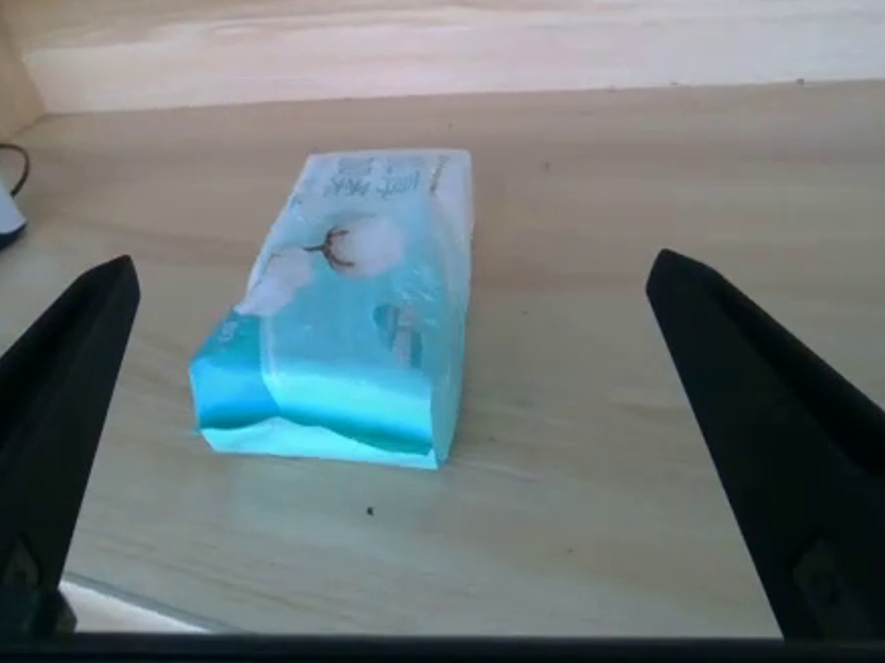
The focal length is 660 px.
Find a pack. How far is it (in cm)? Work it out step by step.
Location: (350, 314)
Opposite edges: (244, 295), (466, 311)
Size in the image = sqrt((466 - 244)^2 + (311 - 295)^2) = 223 px
True size ≈ 10.3 cm
Distance = focal length * true size / size in the image = 660 * 10.3 / 223 = 30.5 cm
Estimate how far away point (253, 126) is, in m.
0.64
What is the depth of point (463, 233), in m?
0.36
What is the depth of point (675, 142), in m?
0.47
